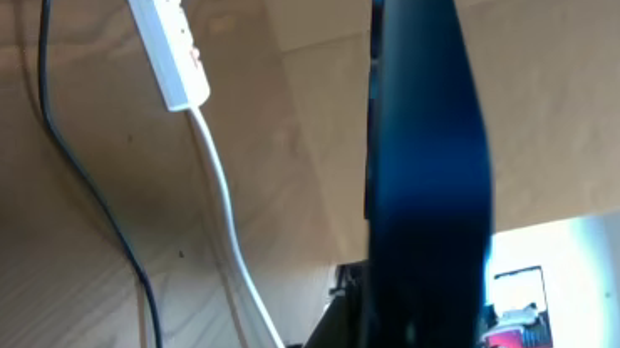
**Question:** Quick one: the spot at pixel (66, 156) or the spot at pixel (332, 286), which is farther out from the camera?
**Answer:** the spot at pixel (332, 286)

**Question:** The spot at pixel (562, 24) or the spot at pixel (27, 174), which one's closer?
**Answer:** the spot at pixel (27, 174)

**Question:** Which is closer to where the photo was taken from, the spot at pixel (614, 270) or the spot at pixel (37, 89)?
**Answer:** the spot at pixel (37, 89)

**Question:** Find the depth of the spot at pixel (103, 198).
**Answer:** 41.8 centimetres

